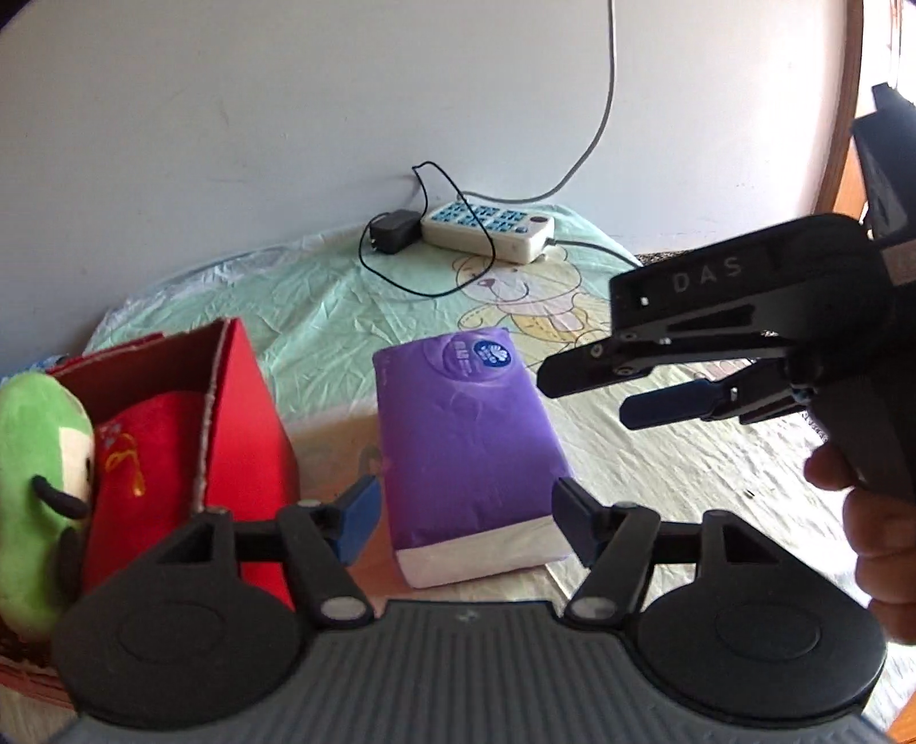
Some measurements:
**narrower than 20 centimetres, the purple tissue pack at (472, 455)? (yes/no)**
Yes.

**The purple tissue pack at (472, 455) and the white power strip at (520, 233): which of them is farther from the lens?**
The white power strip lies farther out.

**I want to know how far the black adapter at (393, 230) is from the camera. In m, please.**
About 0.509 metres.

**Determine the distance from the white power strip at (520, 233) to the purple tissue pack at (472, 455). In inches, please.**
approx 13.9 inches

